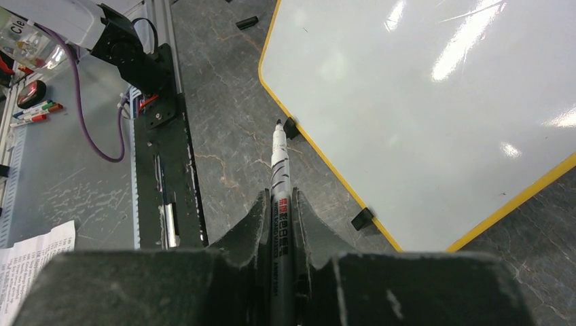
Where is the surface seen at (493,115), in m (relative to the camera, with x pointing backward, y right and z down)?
(-0.210, 0.150, -0.035)

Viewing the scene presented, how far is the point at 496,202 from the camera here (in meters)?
0.217

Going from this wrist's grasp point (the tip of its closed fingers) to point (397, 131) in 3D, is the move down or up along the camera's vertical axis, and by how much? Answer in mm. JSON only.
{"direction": "up", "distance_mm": 47}

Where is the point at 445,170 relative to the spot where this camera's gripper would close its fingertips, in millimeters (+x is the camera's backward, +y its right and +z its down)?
(-94, 134, -11)

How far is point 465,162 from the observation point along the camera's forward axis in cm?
23.0

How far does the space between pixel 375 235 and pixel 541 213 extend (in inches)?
6.16

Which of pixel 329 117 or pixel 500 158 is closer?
pixel 500 158

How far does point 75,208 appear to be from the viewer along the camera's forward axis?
55.0cm

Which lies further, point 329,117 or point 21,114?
point 21,114

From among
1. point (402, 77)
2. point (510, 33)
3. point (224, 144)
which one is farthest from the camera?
point (224, 144)

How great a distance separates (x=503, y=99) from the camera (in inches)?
8.03

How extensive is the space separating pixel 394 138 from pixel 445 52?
83 millimetres

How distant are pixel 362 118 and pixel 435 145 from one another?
0.266ft

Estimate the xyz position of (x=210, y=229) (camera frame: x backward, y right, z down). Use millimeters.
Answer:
(-421, -110, 94)

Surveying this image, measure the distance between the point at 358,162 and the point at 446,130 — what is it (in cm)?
10.0

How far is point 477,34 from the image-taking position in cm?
20.9

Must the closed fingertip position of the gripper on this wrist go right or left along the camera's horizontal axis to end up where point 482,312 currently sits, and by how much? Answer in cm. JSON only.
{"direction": "right", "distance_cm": 2.2}

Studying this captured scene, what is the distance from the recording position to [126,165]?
0.537m

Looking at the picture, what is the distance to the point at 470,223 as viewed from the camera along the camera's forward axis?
235mm

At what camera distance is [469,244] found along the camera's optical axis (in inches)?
11.55

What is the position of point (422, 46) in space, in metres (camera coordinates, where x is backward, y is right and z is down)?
(-0.242, 0.113, -0.097)

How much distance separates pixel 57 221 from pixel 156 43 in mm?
407

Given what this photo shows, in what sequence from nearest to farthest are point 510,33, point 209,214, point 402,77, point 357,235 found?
point 510,33, point 402,77, point 357,235, point 209,214

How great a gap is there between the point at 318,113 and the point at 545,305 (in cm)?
28.2

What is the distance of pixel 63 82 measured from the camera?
2.441 feet

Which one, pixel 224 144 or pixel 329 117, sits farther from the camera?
pixel 224 144

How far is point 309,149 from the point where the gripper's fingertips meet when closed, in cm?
25.7
